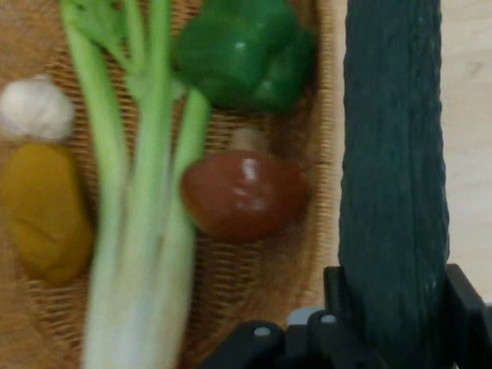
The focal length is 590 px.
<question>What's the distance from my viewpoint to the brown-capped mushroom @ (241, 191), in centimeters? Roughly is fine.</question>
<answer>Looks like 33 cm.</answer>
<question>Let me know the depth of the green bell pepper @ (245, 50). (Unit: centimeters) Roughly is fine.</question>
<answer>Estimated at 33 cm.</answer>
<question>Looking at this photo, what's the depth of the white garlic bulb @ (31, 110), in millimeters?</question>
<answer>About 385 mm.</answer>
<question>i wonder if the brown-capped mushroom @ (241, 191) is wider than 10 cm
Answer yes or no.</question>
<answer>No.</answer>
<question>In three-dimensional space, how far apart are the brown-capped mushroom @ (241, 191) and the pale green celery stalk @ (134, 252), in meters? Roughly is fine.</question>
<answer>About 0.08 m.</answer>
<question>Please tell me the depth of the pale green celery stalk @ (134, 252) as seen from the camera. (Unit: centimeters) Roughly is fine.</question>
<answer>36 cm or so.</answer>
